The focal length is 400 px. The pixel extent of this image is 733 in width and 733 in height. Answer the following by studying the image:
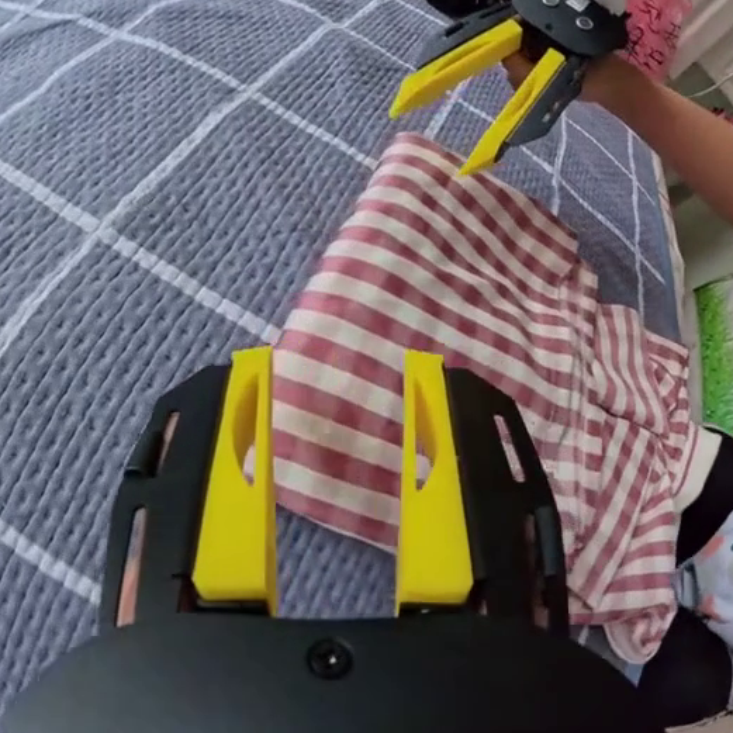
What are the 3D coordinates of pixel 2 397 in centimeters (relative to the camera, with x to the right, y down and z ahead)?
(-19.6, 1.9, 15.6)

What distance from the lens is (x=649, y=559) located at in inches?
9.54

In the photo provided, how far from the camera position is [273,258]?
0.805 ft

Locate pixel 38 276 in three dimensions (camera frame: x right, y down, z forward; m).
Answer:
(-0.193, -0.052, 0.179)

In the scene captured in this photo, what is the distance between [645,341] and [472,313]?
0.751 ft

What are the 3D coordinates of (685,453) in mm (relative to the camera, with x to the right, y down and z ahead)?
(323, 89, 319)

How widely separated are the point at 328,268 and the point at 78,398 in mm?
162

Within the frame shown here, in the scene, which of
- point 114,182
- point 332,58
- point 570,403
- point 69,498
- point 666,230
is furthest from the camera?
point 666,230

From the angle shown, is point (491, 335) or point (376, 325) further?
point (491, 335)

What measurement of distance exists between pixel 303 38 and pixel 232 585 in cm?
44.7

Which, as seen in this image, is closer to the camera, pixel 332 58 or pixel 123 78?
pixel 123 78

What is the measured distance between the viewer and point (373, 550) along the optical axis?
218 mm

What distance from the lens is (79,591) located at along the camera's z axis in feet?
0.49

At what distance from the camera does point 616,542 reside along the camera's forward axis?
24.7 cm

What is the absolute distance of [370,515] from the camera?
0.646 feet

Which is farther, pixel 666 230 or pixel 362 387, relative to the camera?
pixel 666 230

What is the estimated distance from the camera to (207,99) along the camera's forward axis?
257 millimetres

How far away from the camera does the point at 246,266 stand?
238 mm

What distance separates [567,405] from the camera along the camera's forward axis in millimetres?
266

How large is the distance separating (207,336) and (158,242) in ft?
0.23

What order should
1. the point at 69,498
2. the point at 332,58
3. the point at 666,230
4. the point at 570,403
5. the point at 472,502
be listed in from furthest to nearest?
the point at 666,230 → the point at 332,58 → the point at 570,403 → the point at 69,498 → the point at 472,502

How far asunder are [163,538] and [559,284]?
336mm

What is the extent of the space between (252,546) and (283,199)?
0.25m
